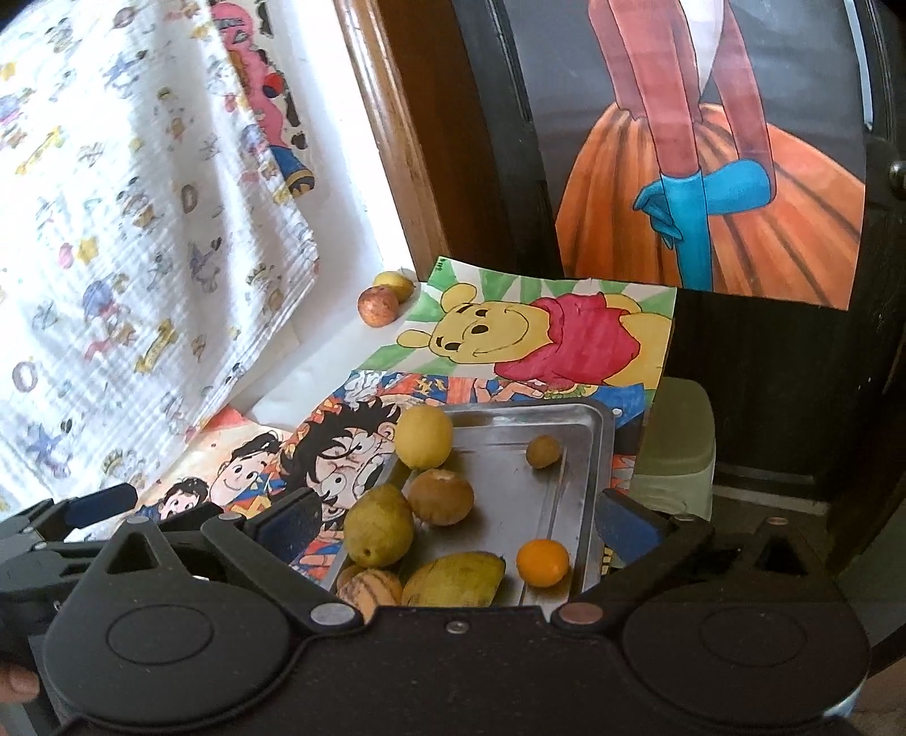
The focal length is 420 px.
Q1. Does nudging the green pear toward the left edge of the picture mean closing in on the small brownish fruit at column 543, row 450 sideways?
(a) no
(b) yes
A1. a

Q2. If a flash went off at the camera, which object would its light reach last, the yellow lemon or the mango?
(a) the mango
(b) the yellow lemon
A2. b

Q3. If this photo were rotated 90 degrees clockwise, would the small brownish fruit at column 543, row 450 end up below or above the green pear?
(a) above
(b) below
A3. b

